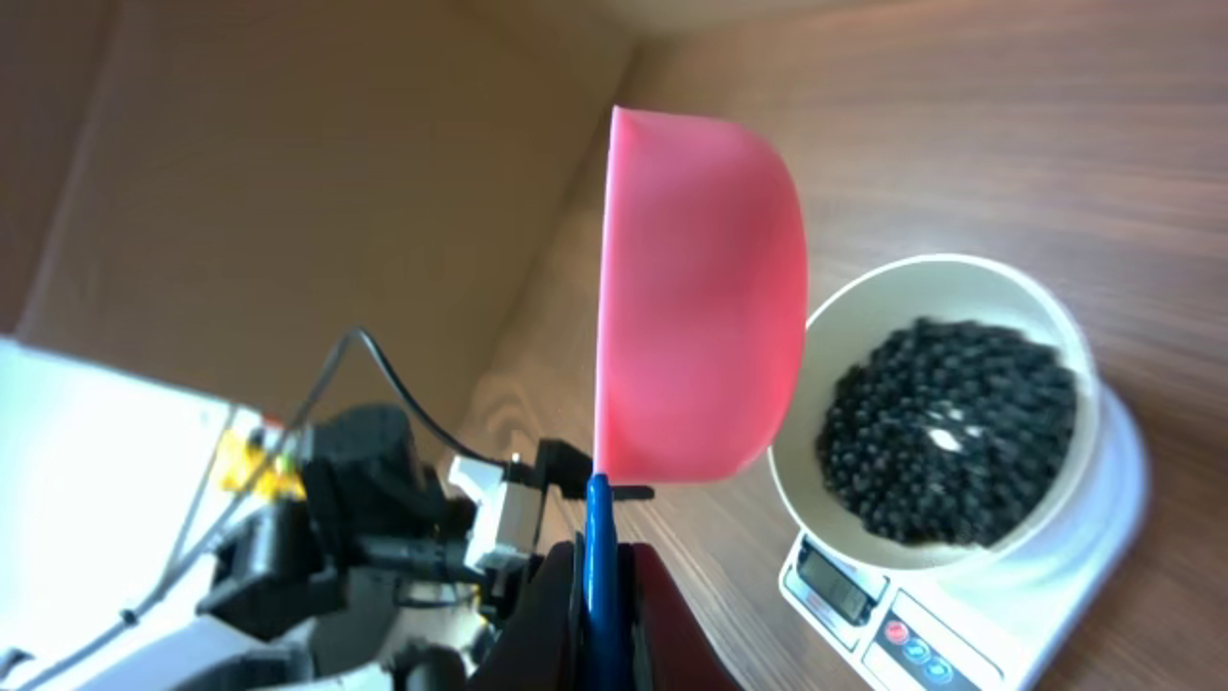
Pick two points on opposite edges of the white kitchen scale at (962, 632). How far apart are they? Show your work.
Actual span ~ 18.8 cm
Edge pixels: (836, 648), (1144, 500)
Apparent span = sqrt((1144 - 836)**2 + (648 - 500)**2) = 342 px
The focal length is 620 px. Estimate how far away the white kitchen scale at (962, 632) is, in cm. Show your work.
Distance = focal length * actual span / apparent span = 620 * 18.8 / 342 = 34.1 cm
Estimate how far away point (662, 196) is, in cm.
10.7
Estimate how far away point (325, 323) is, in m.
0.937
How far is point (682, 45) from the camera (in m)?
0.856
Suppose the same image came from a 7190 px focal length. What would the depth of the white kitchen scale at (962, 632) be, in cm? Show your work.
Distance = focal length * actual span / apparent span = 7190 * 18.8 / 342 = 395.2 cm
